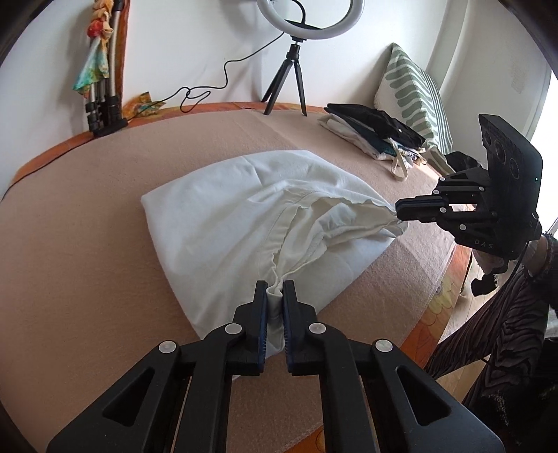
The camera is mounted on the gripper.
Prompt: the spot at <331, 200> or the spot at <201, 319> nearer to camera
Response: The spot at <201, 319>.

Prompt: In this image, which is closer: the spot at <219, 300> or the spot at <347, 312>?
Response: The spot at <219, 300>.

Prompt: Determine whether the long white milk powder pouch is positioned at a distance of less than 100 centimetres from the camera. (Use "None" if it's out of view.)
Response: None

